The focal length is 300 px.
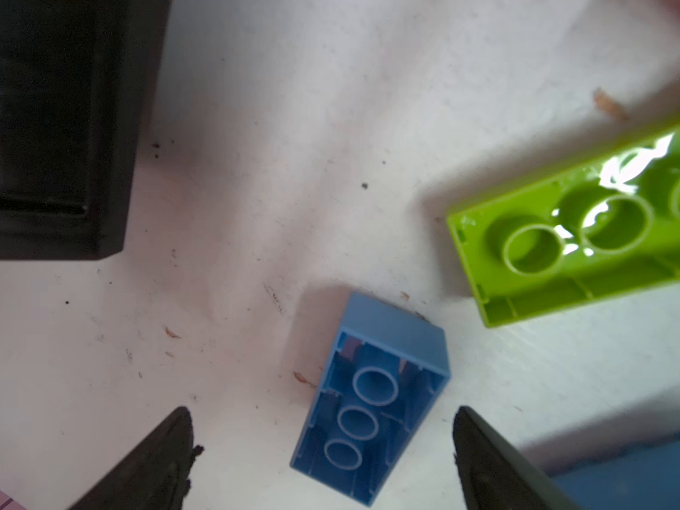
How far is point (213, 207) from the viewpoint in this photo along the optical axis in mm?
105

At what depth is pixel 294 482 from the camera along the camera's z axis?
0.152 metres

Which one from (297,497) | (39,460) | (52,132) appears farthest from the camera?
(39,460)

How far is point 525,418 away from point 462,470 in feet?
0.109

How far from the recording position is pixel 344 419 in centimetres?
9.8

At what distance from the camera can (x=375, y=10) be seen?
7.5cm

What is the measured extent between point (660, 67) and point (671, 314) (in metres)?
0.059

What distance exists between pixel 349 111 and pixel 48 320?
0.612 ft

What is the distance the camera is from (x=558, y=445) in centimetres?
10.9

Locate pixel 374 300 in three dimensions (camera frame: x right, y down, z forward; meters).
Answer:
(0.011, 0.014, 0.102)

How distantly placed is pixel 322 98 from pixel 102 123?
55 mm

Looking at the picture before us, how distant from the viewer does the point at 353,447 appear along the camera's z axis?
0.101 m

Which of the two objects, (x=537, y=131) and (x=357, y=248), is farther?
(x=357, y=248)

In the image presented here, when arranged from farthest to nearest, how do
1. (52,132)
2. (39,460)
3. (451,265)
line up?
(39,460)
(451,265)
(52,132)

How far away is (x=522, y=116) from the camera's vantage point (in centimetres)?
7.7

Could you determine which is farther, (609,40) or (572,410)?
(572,410)

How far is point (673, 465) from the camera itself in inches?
3.67

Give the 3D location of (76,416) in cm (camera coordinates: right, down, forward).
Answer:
(-16.7, 9.6, 18.2)

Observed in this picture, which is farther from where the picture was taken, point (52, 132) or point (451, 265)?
point (451, 265)

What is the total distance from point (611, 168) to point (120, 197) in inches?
4.78

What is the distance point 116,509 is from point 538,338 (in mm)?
116

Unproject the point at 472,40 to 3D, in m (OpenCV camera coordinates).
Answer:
(0.031, -0.048, 0.073)

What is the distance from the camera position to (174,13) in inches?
3.34
